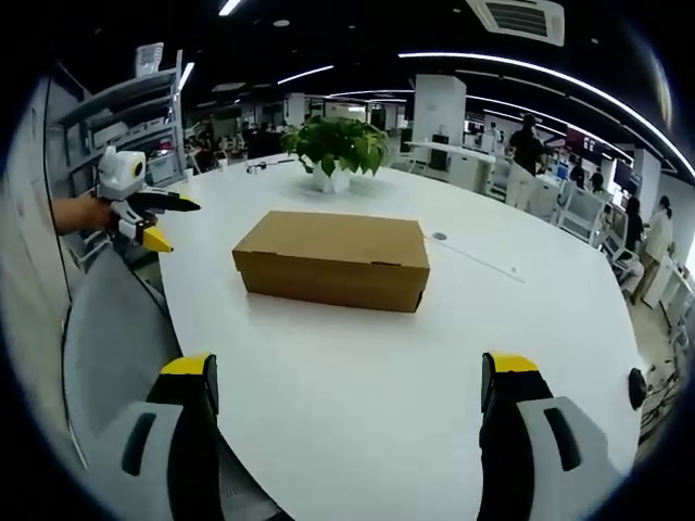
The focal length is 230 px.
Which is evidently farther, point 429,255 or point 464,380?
point 429,255

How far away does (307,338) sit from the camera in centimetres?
30.6

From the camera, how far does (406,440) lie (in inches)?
7.26

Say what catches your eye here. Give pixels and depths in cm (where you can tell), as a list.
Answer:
- grey chair (109,326)
- closed brown cardboard shoe box (331,258): 30.9 cm
- potted green plant (337,147): 69.4 cm
- round white table (358,413): 21.6 cm

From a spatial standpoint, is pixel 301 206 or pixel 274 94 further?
pixel 274 94

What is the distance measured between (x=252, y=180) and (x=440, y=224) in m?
0.903

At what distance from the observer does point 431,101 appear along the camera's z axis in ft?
14.506

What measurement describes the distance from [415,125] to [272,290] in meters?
6.019

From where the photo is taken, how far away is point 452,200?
0.812 m

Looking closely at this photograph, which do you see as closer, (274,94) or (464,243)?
(464,243)

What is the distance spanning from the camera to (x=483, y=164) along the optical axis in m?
2.626

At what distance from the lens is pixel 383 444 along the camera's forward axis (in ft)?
0.598

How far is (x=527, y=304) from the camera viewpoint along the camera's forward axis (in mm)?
347

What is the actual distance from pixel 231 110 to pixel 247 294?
22.945 feet

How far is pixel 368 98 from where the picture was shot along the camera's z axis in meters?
5.428

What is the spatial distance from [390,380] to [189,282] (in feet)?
1.378

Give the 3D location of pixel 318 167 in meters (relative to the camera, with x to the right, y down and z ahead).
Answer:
(-0.108, -0.318, 0.771)

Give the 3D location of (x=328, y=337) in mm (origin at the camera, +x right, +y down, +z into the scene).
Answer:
(-29, 114, 309)
